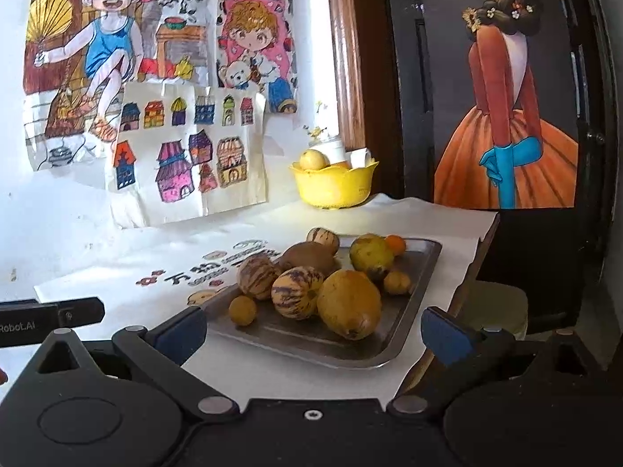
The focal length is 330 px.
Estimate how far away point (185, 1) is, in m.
0.504
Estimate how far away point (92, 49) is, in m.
0.388
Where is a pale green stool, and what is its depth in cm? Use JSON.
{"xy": [493, 305], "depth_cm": 74.6}
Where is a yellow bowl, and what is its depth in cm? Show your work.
Pixel: (335, 186)
Edge pixels: (297, 186), (371, 184)
Apparent size = √((371 - 297)² + (186 - 184)²) = 74 px
True size ≈ 16.5 cm
Depth = focal length · true size / apparent size = 330 · 16.5 / 74 = 73.6 cm
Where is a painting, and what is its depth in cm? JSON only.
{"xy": [254, 34], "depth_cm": 65.9}
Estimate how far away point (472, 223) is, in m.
0.574
